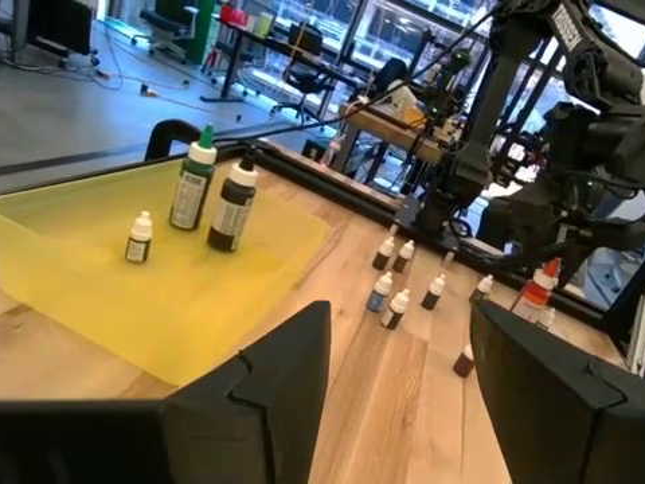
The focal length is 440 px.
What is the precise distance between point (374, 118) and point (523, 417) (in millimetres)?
1957

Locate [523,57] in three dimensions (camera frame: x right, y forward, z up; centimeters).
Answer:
(31.4, 65.2, 28.9)

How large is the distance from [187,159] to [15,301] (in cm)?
21.2

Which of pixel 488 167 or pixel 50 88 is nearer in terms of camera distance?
pixel 488 167

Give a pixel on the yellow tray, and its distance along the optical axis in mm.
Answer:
(92, 281), 304 mm

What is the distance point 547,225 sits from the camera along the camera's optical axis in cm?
47.9

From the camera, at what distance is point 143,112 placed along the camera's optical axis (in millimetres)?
3610

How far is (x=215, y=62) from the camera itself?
4.851m

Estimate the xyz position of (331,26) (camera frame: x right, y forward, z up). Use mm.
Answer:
(87, 3958, 1955)

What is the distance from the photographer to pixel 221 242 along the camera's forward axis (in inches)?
19.45

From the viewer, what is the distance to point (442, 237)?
0.756 m

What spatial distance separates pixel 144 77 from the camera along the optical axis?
433.1cm

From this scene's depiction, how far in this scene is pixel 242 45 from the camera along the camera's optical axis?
451.9 cm

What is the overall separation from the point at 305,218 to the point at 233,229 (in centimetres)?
8.5

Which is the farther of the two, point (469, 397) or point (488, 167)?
point (488, 167)

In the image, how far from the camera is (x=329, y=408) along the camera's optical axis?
1.137ft

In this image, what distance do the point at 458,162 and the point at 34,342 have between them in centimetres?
59.1

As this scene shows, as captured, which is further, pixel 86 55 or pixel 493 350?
pixel 86 55
